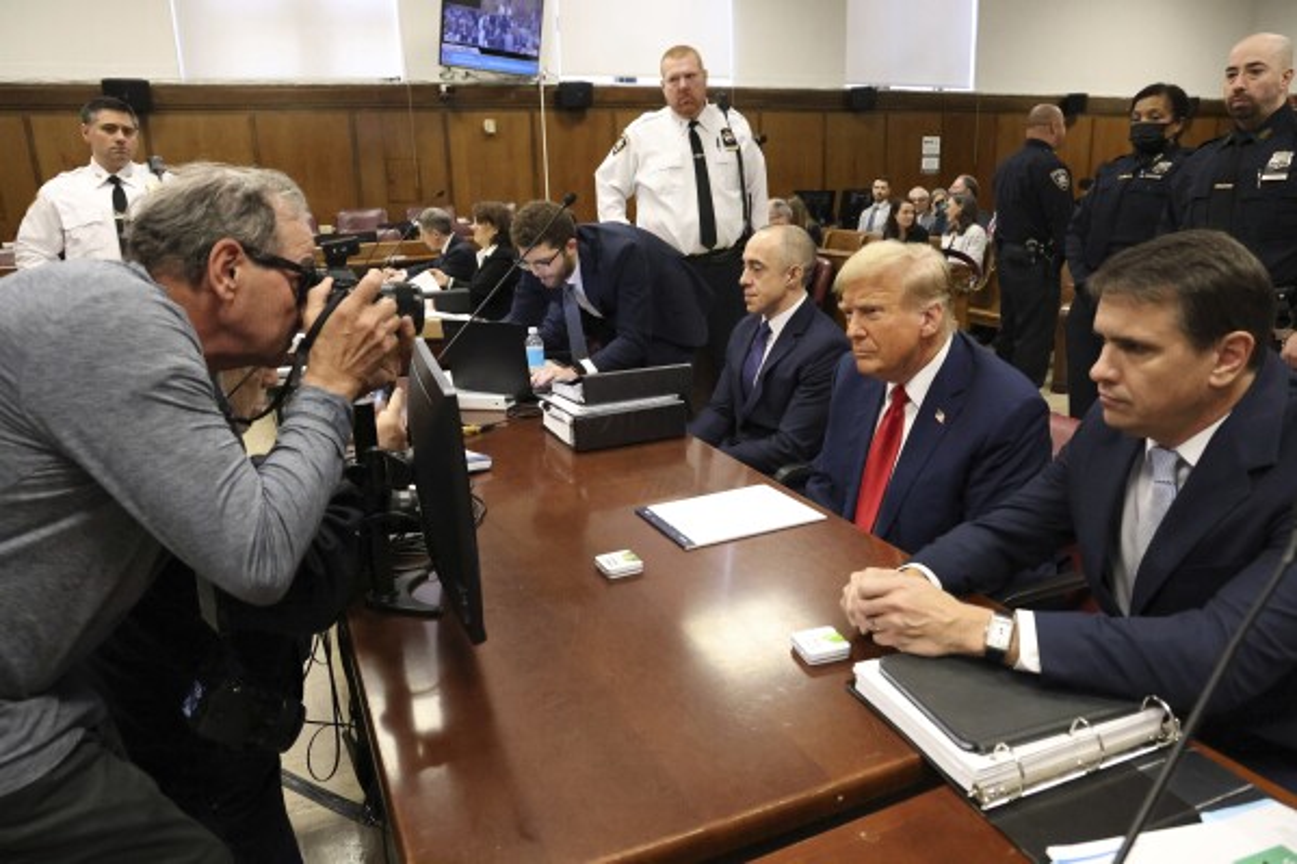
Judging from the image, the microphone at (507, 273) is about 1.6 feet long.
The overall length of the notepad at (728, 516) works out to 0.9 feet.
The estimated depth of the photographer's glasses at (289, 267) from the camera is 4.7 feet.
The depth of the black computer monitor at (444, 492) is 4.7 feet.
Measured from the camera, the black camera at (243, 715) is 4.8 feet away.
